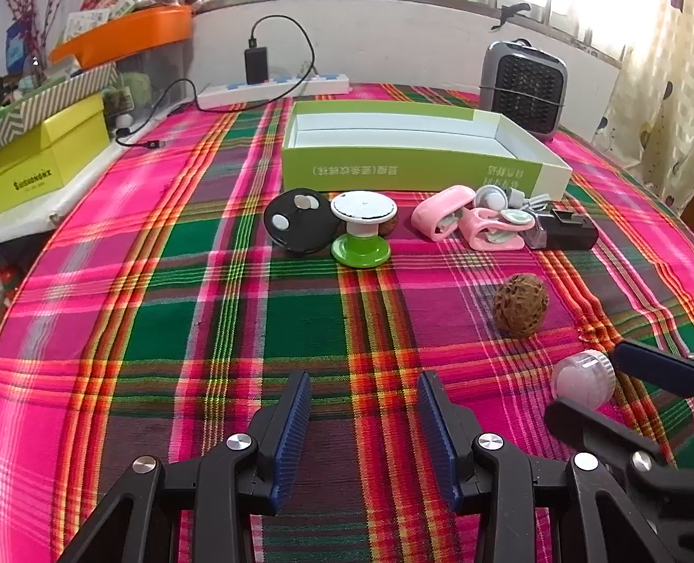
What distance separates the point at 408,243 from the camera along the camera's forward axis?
192mm

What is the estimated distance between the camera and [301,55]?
1.840ft

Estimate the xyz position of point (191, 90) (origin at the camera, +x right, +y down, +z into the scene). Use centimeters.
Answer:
(-35.6, -43.5, 59.2)

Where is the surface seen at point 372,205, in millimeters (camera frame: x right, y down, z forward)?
(13, -39, 163)

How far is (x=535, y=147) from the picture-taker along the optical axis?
0.879 ft

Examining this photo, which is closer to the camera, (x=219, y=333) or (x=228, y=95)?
(x=219, y=333)

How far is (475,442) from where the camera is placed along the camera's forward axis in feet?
0.238

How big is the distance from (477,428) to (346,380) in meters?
0.062

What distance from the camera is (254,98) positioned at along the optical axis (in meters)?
0.459

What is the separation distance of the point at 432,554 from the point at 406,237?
168mm

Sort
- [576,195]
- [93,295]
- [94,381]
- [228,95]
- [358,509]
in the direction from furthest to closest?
[228,95], [576,195], [93,295], [94,381], [358,509]

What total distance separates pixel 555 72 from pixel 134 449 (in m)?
0.521

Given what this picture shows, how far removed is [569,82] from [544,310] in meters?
0.800

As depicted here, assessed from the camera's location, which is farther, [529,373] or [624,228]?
[624,228]

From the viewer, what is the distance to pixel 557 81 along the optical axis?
0.296m

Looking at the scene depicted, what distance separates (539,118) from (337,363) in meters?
0.408

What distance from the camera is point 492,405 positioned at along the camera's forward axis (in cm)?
11.9

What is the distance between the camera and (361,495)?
95 mm

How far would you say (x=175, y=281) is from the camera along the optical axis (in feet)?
0.554

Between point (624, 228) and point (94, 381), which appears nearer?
point (94, 381)

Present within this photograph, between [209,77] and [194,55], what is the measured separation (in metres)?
0.068

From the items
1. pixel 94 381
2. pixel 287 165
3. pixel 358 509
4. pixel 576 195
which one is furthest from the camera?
pixel 576 195

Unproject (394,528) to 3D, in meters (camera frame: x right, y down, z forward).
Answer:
(0.015, 0.083, 0.086)
